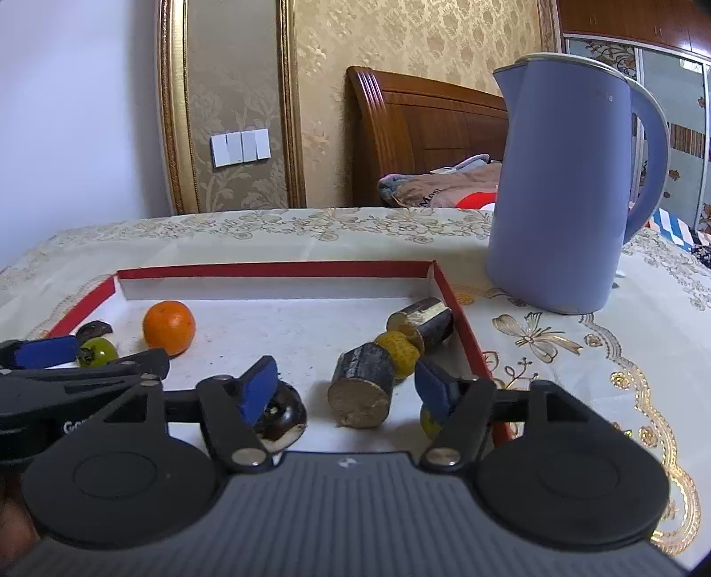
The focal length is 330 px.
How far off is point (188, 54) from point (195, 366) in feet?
2.779

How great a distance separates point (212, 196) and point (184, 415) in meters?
0.876

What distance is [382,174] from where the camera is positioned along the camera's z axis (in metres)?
1.050

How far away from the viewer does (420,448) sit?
0.154m

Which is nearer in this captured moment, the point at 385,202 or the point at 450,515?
the point at 450,515

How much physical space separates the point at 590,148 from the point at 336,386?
10.35 inches

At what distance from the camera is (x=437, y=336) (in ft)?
0.667

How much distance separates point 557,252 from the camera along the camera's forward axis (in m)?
0.242

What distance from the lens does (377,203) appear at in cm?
108.8

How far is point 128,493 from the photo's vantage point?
3.9 centimetres

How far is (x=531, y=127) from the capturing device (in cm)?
22.9

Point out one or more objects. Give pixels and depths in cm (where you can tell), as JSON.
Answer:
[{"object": "small yellow-green fruit", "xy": [428, 420]}, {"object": "lilac kettle", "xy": [565, 187], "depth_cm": 22.2}, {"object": "dark half shell", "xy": [282, 414], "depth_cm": 15.0}]

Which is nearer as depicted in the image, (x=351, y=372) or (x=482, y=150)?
(x=351, y=372)

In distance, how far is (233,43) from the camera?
69.9 cm

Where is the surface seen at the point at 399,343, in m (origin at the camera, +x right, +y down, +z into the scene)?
(0.030, 0.036, 0.190)

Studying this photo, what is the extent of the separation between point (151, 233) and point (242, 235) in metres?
0.199

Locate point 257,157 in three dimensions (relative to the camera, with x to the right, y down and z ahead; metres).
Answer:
(-0.258, -0.359, 0.880)

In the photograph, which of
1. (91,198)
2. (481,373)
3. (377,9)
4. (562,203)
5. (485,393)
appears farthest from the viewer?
(377,9)
